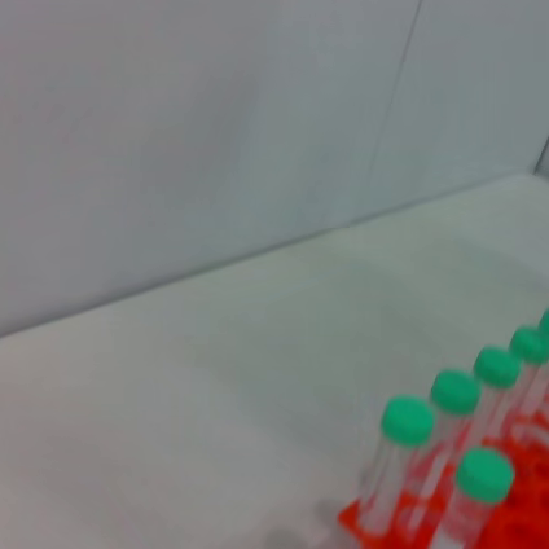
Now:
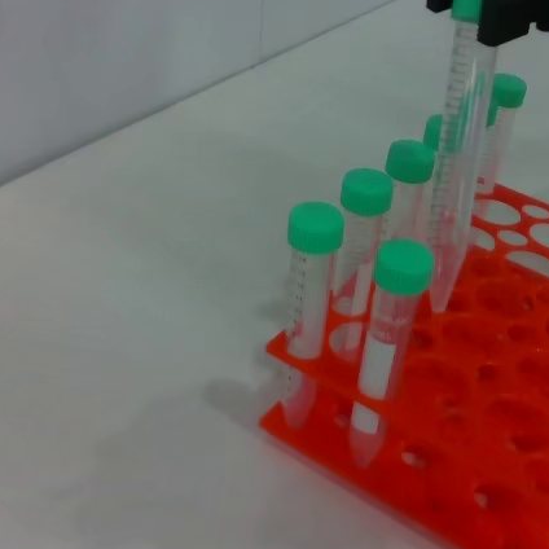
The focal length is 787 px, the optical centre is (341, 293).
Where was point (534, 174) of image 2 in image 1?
out of view
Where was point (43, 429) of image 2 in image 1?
[119, 547]
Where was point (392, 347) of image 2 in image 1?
[461, 545]
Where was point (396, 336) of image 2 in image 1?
[467, 535]
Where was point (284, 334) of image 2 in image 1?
[356, 506]
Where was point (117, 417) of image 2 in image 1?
[185, 548]
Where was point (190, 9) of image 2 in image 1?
[311, 168]
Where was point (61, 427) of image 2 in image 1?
out of view
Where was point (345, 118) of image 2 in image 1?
[430, 285]
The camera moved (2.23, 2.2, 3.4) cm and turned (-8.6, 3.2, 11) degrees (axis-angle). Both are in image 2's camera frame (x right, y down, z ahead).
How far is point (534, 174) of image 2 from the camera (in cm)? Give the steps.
Match in image 1: out of view, so can't triangulate
Depth by eye ≈ 56.7 cm
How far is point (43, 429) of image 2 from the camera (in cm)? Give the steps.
Match in image 1: (119, 547)
Lens distortion: small
Without the rotation = (119, 547) rotated by (8.6, -3.2, -11) degrees = (121, 466)
Parallax in x = 121 - 43 = 78 px
Pixels from centre = 121 - 341 = -220 px
Depth = (focal length * move right - pixels from centre * move ahead) / parallax = (787 * 2.23 - (-220) * 3.4) / 78 = (1755.01 - (-748)) / 78 = 2503.01 / 78 = 32.1 cm
